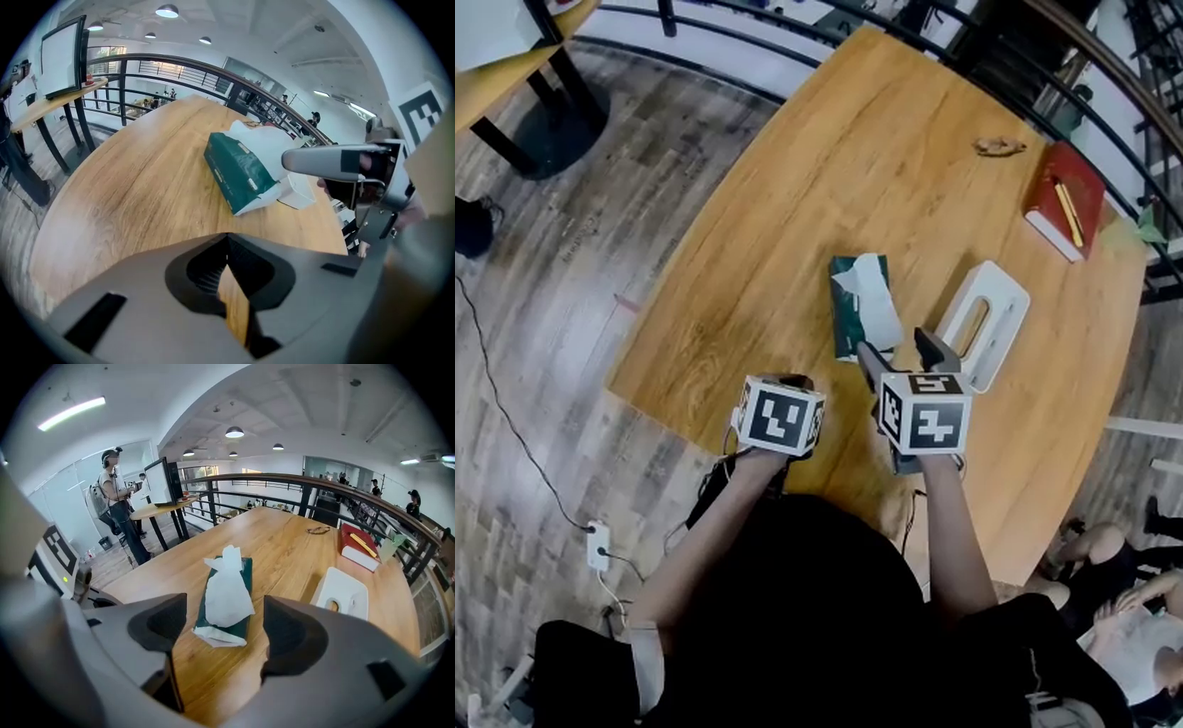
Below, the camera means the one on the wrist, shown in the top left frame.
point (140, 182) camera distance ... 157 mm
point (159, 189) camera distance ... 169 mm
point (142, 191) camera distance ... 151 mm
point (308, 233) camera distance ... 260 mm
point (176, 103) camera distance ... 399 mm
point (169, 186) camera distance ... 180 mm
